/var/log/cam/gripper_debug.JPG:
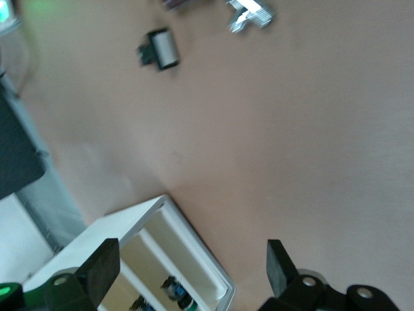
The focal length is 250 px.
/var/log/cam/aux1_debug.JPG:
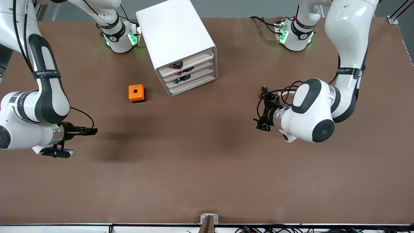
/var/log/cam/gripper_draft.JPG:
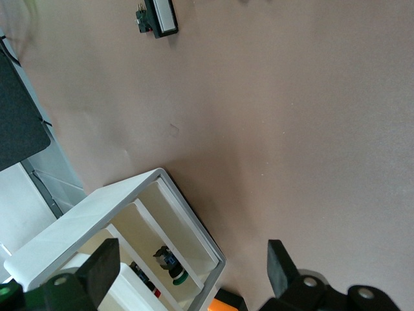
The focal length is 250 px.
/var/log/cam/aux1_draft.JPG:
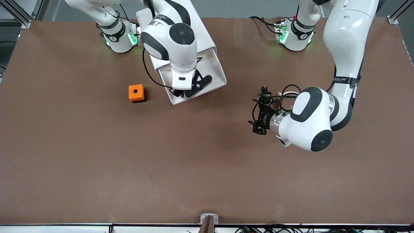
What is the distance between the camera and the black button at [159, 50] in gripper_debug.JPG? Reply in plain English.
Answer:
Relative to the camera, the black button at [159, 50] in gripper_debug.JPG sits at a depth of 32.6cm.
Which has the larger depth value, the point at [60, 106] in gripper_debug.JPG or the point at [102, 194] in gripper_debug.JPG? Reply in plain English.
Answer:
Between the point at [60, 106] in gripper_debug.JPG and the point at [102, 194] in gripper_debug.JPG, the more distant from the lens is the point at [102, 194] in gripper_debug.JPG.
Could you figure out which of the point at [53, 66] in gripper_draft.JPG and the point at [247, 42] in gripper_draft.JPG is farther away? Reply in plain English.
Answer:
As for the point at [53, 66] in gripper_draft.JPG and the point at [247, 42] in gripper_draft.JPG, the farther away is the point at [53, 66] in gripper_draft.JPG.
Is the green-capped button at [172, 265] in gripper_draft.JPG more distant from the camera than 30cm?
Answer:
Yes
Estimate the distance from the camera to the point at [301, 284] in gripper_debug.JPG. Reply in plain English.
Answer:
The depth of the point at [301, 284] in gripper_debug.JPG is 10.4cm.
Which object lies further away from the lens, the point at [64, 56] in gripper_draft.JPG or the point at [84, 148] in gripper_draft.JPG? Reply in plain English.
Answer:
Ranking the point at [64, 56] in gripper_draft.JPG and the point at [84, 148] in gripper_draft.JPG by depth, the farther comes out as the point at [84, 148] in gripper_draft.JPG.
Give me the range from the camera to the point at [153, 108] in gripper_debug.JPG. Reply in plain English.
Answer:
In camera coordinates, the point at [153, 108] in gripper_debug.JPG has a depth of 42.3cm.
